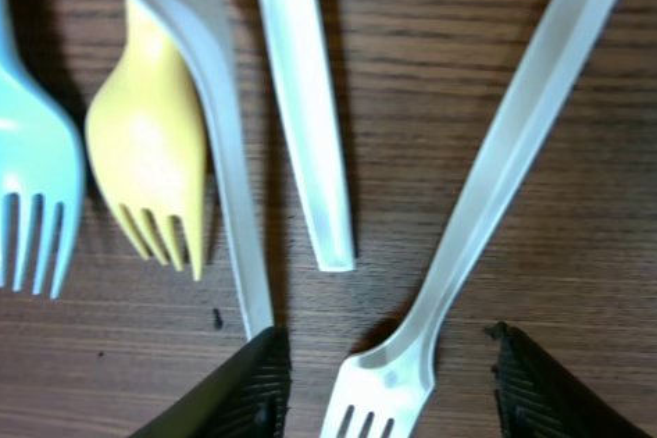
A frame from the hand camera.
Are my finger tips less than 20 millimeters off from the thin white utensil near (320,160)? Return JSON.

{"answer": false}

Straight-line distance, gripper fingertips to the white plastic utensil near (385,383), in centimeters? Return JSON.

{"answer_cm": 3.7}

